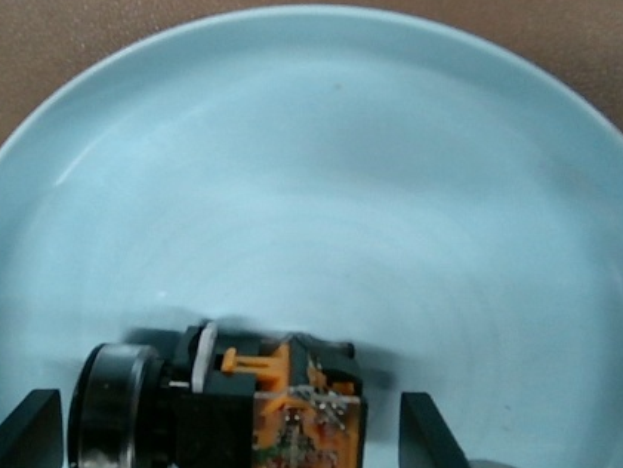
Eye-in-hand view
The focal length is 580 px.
Input: please estimate depth for pixel <357, 436>
Output: 5.1 inches.
Input: I'm wondering how far pixel <200, 368> is from pixel <95, 147>.
Output: 2.3 inches.
Input: How far apart, point to point, are pixel <557, 439> and pixel <357, 436>?
Output: 2.3 inches.
Input: Work out how far pixel <557, 439> is from the camera's viewpoint.
Output: 6.1 inches.
Input: What's the range from the camera to pixel <594, 245>?
Output: 5.4 inches.
